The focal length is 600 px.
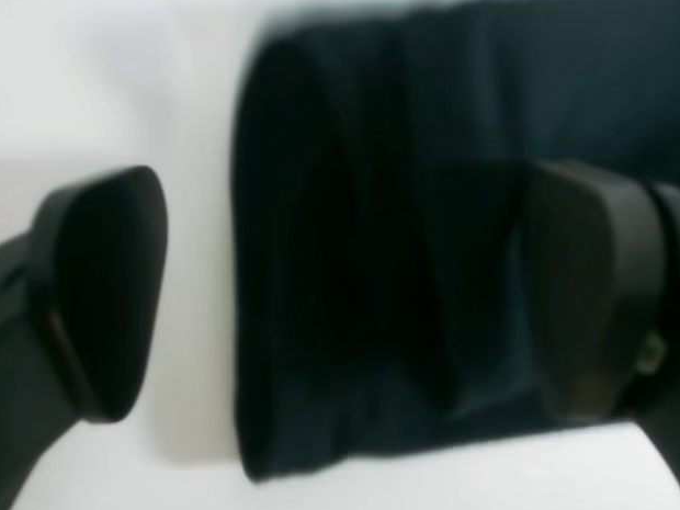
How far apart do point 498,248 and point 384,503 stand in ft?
0.264

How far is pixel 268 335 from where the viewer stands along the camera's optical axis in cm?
14.7

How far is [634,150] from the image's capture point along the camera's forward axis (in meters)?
0.138

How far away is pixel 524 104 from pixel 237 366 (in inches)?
3.65

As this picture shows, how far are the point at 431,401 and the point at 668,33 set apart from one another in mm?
103

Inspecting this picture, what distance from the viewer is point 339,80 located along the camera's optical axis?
129 millimetres

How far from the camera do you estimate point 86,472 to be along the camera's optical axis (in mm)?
147

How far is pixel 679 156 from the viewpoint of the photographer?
0.460ft

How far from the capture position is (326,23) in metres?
0.142

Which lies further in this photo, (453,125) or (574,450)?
(574,450)

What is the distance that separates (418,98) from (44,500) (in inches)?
5.05

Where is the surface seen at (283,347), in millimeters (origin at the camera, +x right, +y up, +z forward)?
(-13, -22, 146)

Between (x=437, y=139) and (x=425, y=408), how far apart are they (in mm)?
63

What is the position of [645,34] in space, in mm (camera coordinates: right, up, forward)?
(72, 52, 136)

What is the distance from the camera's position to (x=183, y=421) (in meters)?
0.150

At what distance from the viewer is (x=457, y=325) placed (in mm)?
130

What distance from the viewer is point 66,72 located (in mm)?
135

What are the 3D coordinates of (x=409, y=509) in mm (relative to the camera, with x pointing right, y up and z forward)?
(19, -70, 165)

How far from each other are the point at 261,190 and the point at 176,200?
0.023m
